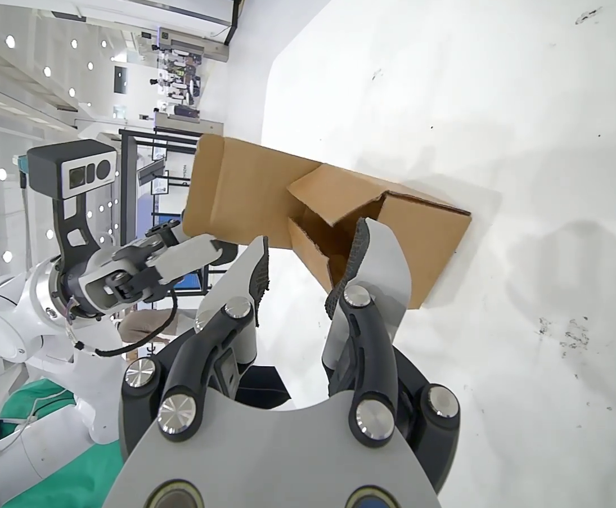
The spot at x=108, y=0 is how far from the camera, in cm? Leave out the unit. 258
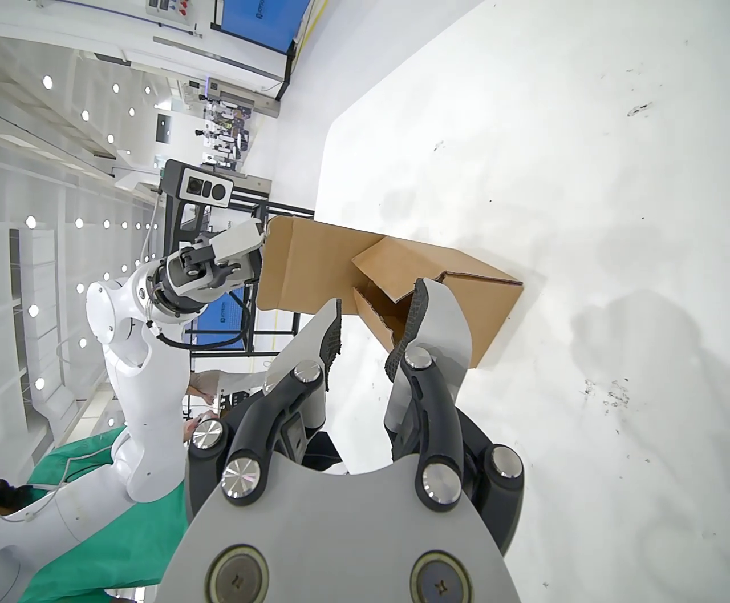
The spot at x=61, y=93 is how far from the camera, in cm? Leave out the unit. 334
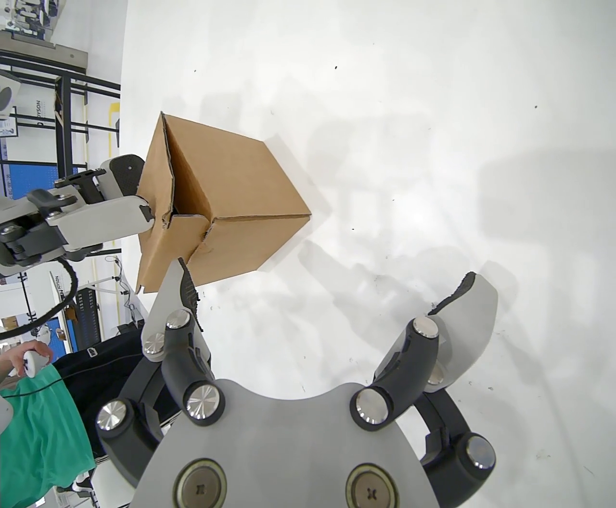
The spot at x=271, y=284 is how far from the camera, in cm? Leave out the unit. 21
